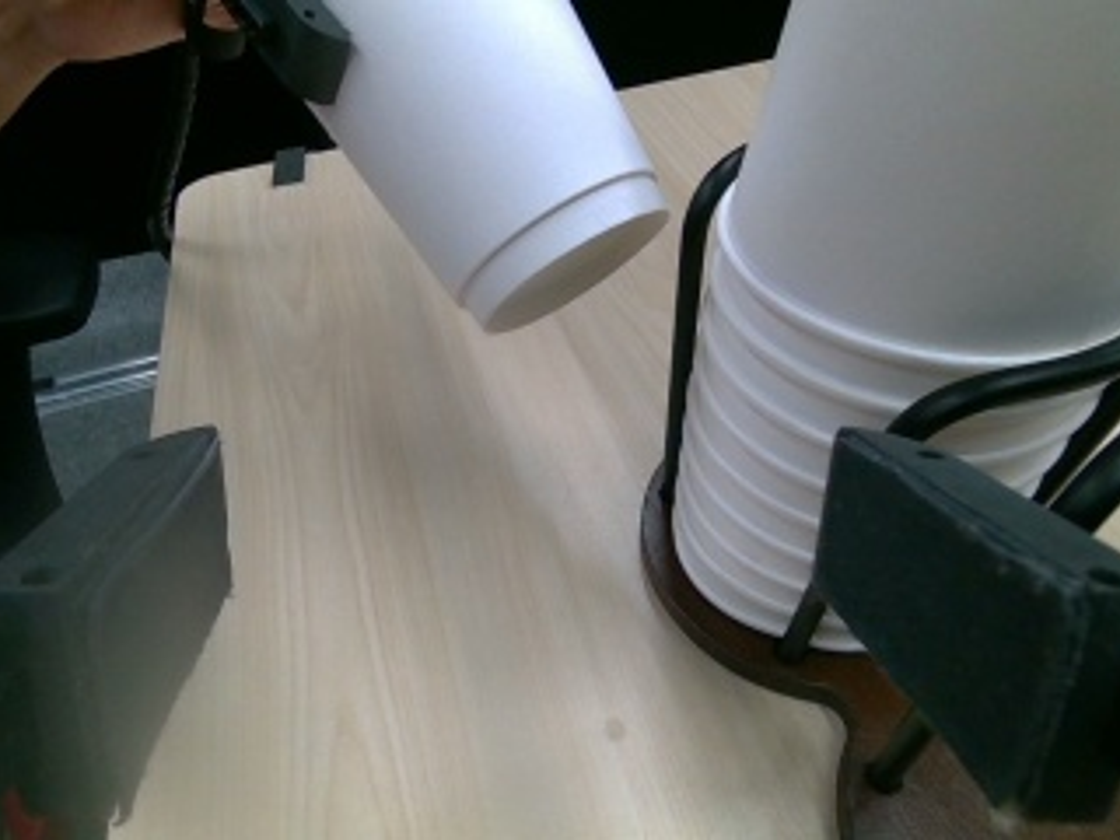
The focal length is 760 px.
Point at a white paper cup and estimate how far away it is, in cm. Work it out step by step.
Position in the image: (477, 124)
Edges: (381, 200), (589, 51)
Size in pixels = √((589 − 381)² + (200 − 51)²) = 256 px
Real size ≈ 6.6 cm
Depth = focal length × real size / size in pixels = 760 × 6.6 / 256 = 19.6 cm
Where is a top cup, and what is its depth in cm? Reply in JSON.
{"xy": [967, 208], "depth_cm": 12.7}
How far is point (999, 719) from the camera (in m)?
0.070
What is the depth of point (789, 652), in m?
0.214
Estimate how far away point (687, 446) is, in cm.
22.5
